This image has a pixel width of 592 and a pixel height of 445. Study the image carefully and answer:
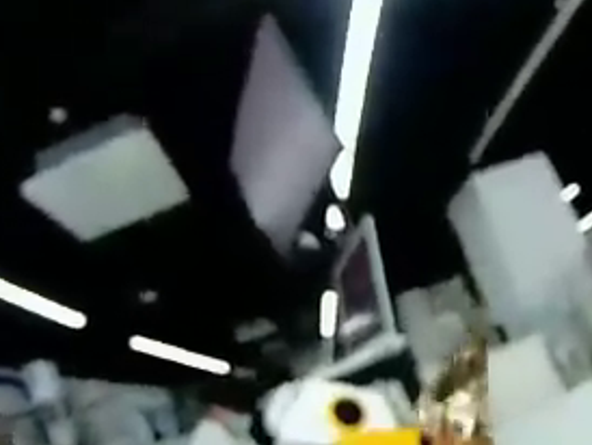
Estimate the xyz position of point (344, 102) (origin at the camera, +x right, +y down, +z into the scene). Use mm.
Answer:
(291, -788, 2963)

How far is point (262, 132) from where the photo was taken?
3.796ft

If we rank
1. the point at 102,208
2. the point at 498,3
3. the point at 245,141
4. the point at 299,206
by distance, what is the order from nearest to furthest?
the point at 299,206 < the point at 245,141 < the point at 498,3 < the point at 102,208

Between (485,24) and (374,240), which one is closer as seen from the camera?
(374,240)

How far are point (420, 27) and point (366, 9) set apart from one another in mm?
596

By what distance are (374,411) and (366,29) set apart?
2450mm

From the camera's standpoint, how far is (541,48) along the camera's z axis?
2.856 metres

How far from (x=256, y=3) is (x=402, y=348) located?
2041mm

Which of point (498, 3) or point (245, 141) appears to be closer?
point (245, 141)

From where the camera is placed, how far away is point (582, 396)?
1.640 ft

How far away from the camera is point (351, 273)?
41.43 inches

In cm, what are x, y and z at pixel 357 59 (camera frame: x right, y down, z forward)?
(32.0, -97.7, 263.0)

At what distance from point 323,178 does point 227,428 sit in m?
1.425

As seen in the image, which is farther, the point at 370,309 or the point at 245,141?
the point at 245,141

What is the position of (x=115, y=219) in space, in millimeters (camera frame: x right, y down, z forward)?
(-1317, -45, 3139)

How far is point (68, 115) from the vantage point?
8.199ft

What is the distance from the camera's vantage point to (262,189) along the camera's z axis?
1.286 metres

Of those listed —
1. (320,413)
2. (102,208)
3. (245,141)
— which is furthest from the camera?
(102,208)

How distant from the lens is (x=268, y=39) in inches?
38.07

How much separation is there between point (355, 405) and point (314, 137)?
69.2 centimetres

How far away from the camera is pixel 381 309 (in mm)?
849

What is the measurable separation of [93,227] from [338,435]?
3.202 meters

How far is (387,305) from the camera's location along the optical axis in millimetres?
847
